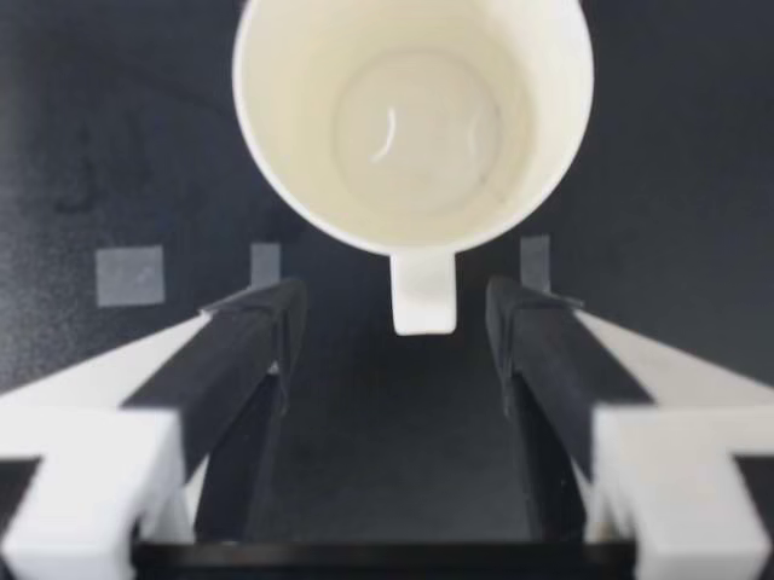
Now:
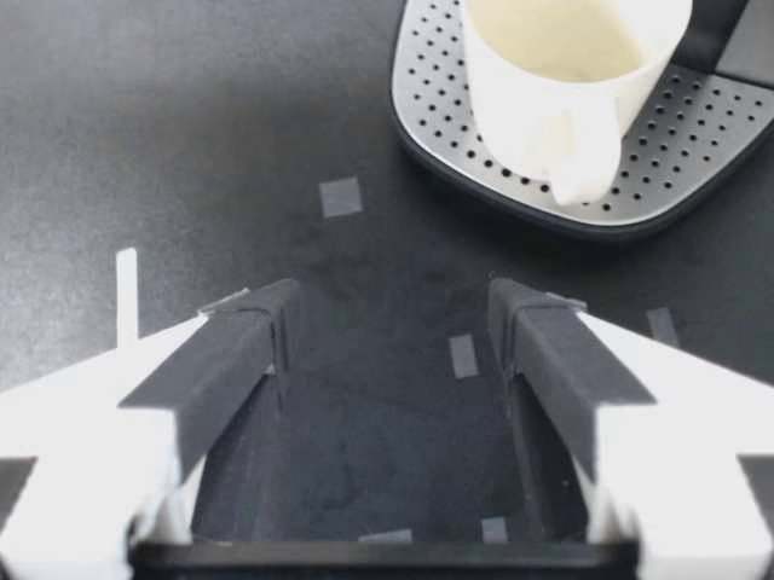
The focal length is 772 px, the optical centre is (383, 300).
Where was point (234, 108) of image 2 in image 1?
out of view
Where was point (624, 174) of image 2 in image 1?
out of view
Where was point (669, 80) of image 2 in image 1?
out of view
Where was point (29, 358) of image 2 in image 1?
out of view
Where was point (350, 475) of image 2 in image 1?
[89, 172]
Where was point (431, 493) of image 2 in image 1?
[190, 206]
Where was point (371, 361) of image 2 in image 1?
[128, 22]
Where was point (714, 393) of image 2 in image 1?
on the gripper
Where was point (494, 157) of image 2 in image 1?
out of view
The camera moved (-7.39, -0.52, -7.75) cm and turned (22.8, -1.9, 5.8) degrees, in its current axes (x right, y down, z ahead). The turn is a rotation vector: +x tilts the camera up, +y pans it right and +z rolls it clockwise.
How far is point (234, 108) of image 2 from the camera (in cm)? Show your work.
Same point in image 1: out of view, so can't triangulate
Estimated depth ≈ 39.9 cm
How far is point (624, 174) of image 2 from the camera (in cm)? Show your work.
Same point in image 1: out of view, so can't triangulate
Estimated depth ≈ 33.7 cm
